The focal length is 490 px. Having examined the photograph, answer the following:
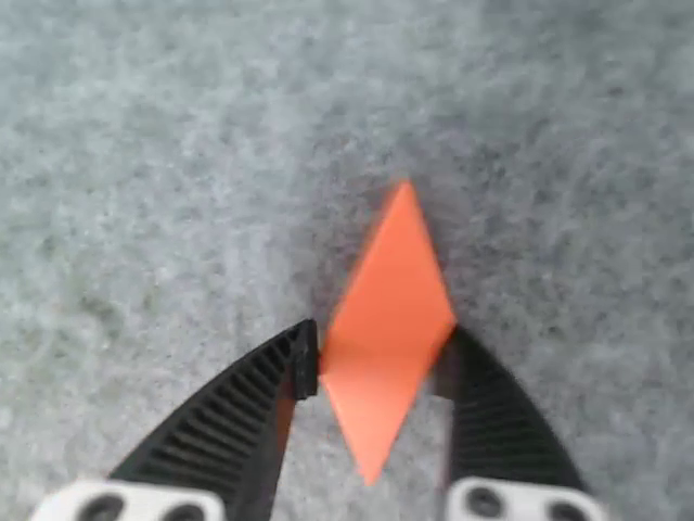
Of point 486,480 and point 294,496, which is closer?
point 486,480

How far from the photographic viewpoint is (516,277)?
4.53 inches

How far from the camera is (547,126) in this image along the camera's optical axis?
0.351ft

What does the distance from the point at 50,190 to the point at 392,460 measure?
11.1cm

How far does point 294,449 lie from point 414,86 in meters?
0.097

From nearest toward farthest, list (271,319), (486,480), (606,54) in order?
(486,480) → (606,54) → (271,319)

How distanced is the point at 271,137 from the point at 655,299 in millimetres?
95

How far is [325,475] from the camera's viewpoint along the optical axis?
0.436 ft

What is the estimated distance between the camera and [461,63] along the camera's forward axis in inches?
4.18

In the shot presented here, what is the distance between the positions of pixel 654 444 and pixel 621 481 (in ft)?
0.041

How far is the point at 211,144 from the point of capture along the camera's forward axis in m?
0.117

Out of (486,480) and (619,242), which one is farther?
(619,242)

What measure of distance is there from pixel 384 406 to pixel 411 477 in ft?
0.091

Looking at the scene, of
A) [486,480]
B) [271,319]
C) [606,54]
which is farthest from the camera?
[271,319]

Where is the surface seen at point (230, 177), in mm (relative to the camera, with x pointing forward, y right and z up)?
(118, -27, 19)

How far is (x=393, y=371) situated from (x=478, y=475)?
3.7 centimetres

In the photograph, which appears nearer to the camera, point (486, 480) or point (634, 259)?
point (486, 480)

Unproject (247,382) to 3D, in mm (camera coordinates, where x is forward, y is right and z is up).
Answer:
(103, -20, -26)

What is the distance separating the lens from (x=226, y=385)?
3.99 inches

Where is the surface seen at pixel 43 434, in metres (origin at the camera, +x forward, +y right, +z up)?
(0.141, -0.085, -0.051)

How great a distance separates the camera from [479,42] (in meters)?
0.105

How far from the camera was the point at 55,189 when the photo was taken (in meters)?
0.124

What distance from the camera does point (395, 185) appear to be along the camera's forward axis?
0.372ft
